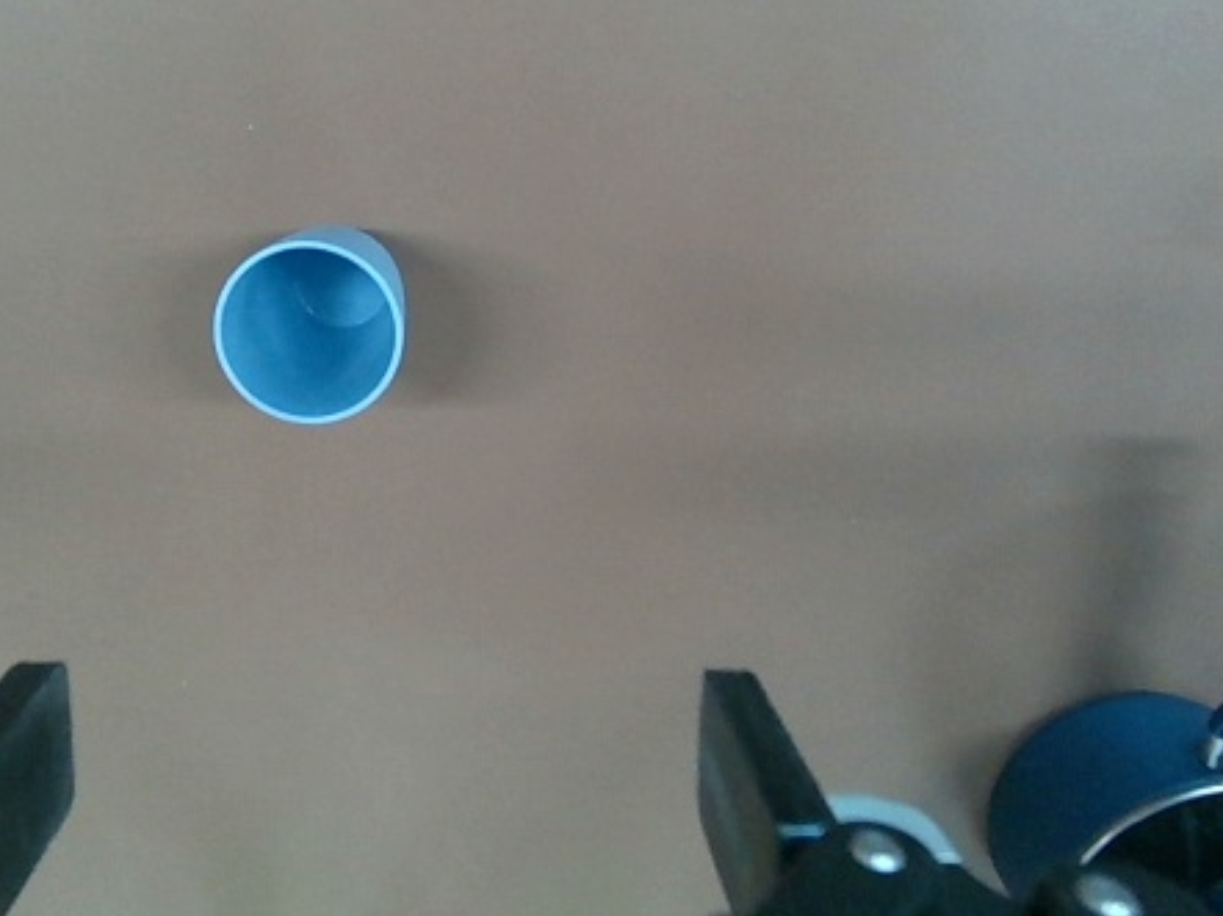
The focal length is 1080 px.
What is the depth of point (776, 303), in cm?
54.2
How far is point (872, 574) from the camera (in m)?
0.575
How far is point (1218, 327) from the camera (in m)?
0.539
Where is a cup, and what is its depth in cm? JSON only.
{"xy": [308, 316], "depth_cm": 53.6}
